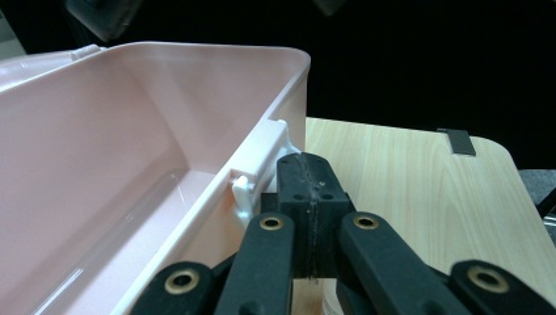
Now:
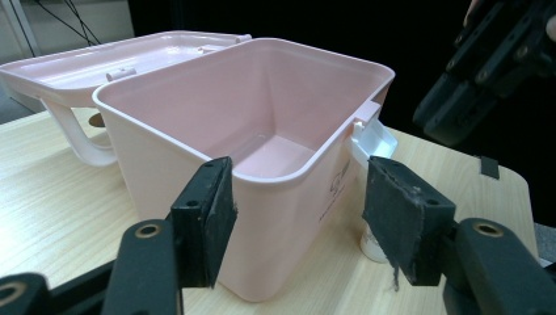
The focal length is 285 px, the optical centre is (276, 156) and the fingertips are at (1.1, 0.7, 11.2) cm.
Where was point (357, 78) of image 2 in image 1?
[265, 72]
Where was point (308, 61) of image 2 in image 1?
[194, 63]
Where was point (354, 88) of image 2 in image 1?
[265, 87]
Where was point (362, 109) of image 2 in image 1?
[245, 149]
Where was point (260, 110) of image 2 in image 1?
[160, 144]
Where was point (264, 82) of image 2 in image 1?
[147, 105]
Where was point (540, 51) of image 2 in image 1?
out of view
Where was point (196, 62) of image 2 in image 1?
out of view
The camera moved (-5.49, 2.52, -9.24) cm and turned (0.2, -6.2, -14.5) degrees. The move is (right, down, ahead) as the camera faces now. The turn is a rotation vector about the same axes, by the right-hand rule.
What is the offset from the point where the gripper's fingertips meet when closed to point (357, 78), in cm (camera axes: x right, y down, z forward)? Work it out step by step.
Same point in image 1: (265, 72)
Lens distortion: small
Corrected for the turn = (265, 72) rotated by (-0.2, 6.2, 14.5) degrees = (317, 76)
Shift in x = 317 − 357 = -40 px
Pixels from centre = 317 − 276 = 41 px
Depth = (focal length × move right − pixels from centre × move ahead) / shift = (285 × (-5.49) − 41 × (-9.24)) / (-40) = (-1564.65 − (-378.84)) / (-40) = -1185.81 / (-40) = 29.6 cm
Right of the camera = (x − centre x) × depth / focal length = (357 − 276) × 29.6 / 285 = 8.4 cm
Down from the camera = (y − centre y) × depth / focal length = (78 − 156) × 29.6 / 285 = -8.1 cm
Offset = (right, down, depth) − fingertips = (8.4, -8.1, 29.6) − (1.1, 0.7, 11.2) = (7.3, -8.8, 18.4) cm
Is that point where the fingertips would close? no
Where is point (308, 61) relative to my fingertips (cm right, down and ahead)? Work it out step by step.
Same point in image 1: (194, 63)
Lens distortion: small
Corrected for the turn = (194, 63) rotated by (-0.2, 6.2, 14.5) degrees = (251, 53)
Shift in x = 251 − 308 = -57 px
Pixels from centre = 251 − 276 = -25 px
Depth = (focal length × move right − pixels from centre × move ahead) / shift = (285 × (-5.49) − (-25) × (-9.24)) / (-57) = (-1564.65 − 231) / (-57) = -1795.65 / (-57) = 31.5 cm
Right of the camera ≈ 3.6 cm
Down from the camera ≈ -10.6 cm
Offset = (right, down, depth) − fingertips = (3.6, -10.6, 31.5) − (1.1, 0.7, 11.2) = (2.5, -11.3, 20.3) cm
Is that point where the fingertips would close? no
